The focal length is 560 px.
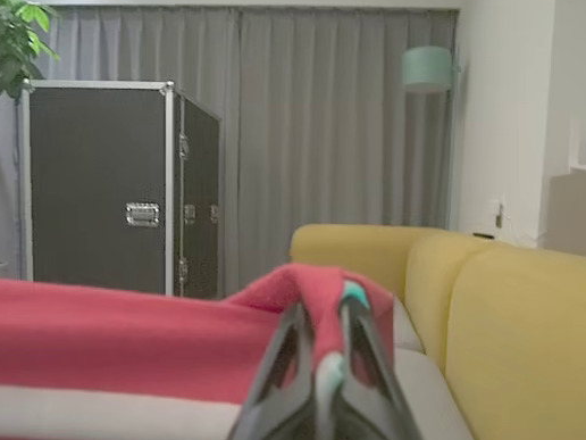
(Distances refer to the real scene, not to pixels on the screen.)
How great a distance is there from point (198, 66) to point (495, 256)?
2.936 m

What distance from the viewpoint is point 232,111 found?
3.823 metres

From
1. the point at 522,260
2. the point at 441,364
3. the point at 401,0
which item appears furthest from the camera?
the point at 401,0

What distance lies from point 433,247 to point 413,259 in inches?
17.63

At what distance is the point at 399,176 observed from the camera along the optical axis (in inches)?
145.53

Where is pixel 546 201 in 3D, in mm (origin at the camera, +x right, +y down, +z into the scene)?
(822, -59, 1784)

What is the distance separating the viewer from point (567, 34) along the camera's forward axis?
1766 mm

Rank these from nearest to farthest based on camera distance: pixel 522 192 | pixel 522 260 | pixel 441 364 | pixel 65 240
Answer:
pixel 522 260 → pixel 441 364 → pixel 522 192 → pixel 65 240

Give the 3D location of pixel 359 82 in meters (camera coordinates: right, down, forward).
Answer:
(0.437, -0.892, 3.736)

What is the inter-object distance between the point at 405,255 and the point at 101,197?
1500 millimetres

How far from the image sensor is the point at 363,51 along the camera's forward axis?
3742 mm

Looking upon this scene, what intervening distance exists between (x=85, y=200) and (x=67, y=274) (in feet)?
1.239

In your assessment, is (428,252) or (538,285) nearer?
(538,285)

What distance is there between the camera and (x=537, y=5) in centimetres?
195.9

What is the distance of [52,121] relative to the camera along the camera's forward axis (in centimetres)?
274.0

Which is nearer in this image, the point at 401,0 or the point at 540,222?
the point at 540,222

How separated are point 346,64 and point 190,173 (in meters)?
1.426

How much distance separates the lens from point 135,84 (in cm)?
269.9

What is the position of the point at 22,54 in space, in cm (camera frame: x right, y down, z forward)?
(-147.7, -90.0, 321.0)

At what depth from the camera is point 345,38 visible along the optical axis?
3758 mm

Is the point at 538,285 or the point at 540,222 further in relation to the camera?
the point at 540,222

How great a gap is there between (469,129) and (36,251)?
2.317m

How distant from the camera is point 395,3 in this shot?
3.675 m
